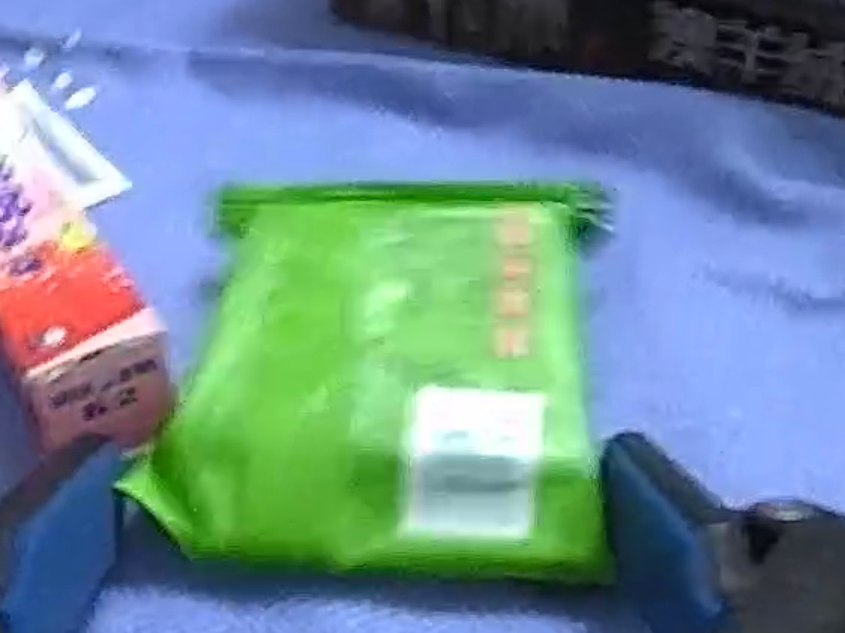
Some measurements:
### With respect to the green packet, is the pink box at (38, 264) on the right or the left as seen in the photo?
left

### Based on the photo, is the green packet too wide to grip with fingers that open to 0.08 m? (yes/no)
No.

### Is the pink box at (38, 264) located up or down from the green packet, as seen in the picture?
up

